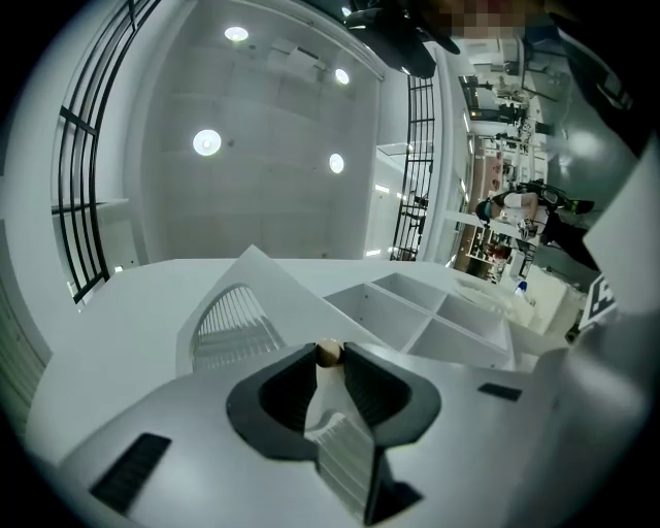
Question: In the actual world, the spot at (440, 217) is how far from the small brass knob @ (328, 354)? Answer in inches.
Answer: They're about 191.1 in apart.

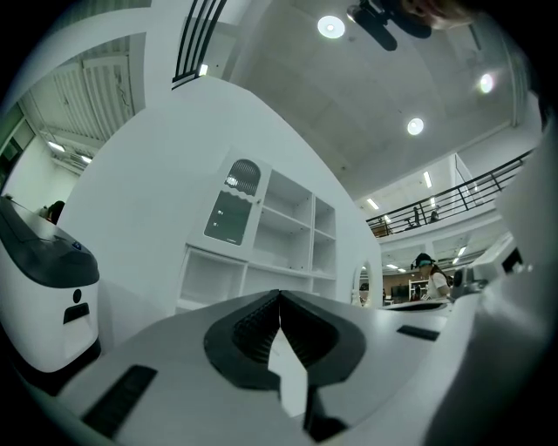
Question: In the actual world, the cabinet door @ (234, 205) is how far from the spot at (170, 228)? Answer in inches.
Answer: They're about 17.2 in apart.

